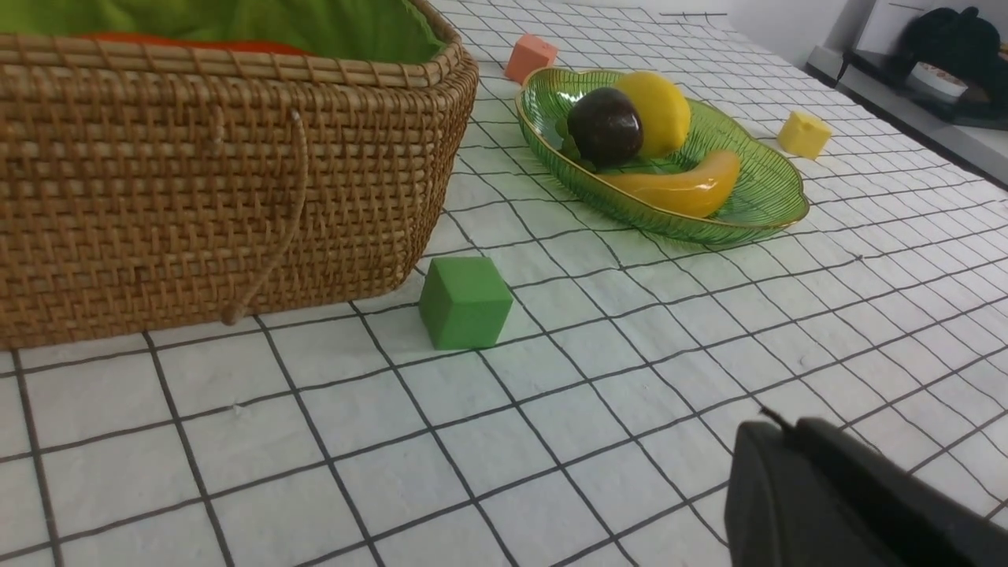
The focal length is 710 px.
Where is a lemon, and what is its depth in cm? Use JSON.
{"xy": [652, 91], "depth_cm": 58.8}
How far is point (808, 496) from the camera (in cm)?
9.2
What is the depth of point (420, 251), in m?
0.41
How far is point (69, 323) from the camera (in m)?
0.29
